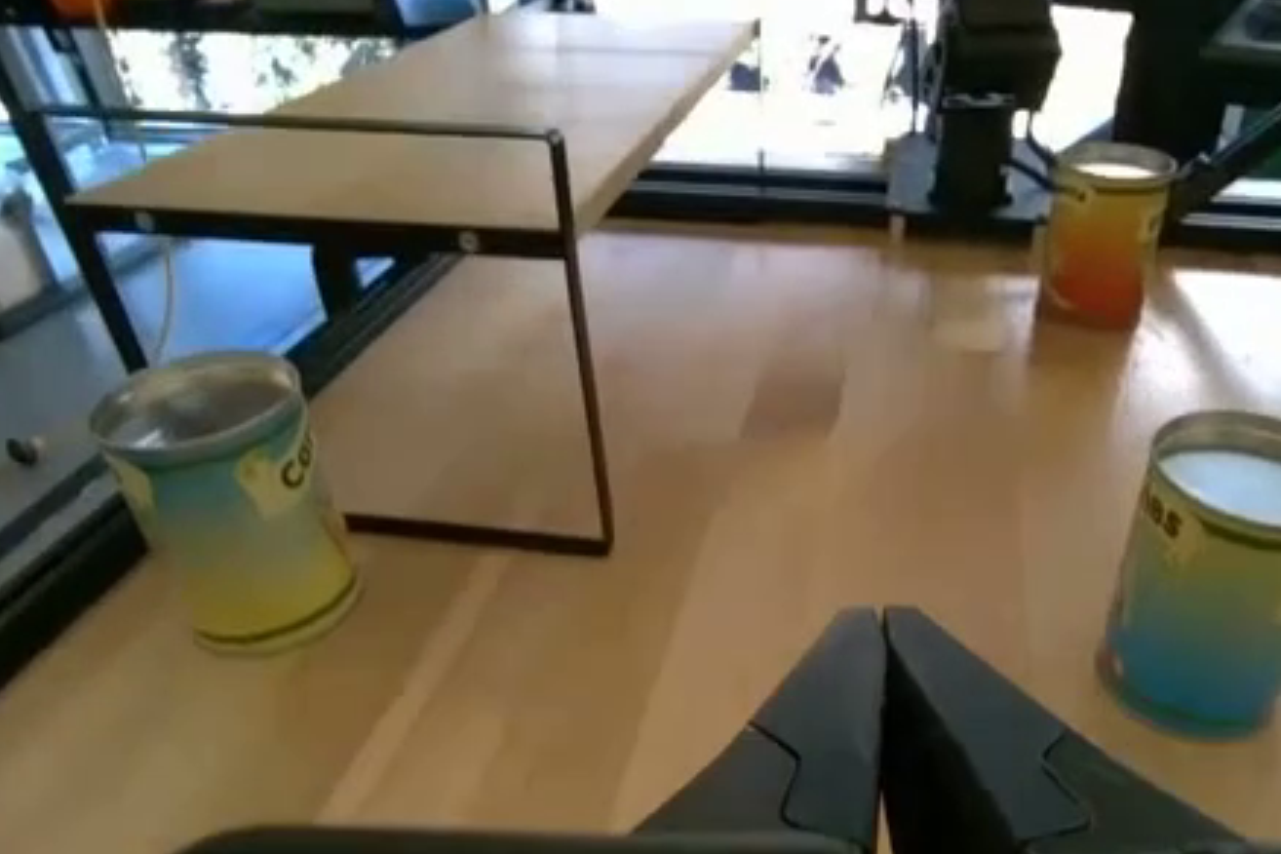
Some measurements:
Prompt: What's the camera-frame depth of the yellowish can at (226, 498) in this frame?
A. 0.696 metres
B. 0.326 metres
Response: B.

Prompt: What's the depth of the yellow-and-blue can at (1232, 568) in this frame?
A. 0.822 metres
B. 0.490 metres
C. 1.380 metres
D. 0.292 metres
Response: D.

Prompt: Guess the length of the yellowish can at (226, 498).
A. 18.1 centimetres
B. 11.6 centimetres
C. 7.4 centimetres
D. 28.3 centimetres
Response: B.

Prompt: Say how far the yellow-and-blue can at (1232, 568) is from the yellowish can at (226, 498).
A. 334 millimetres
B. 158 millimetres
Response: A.

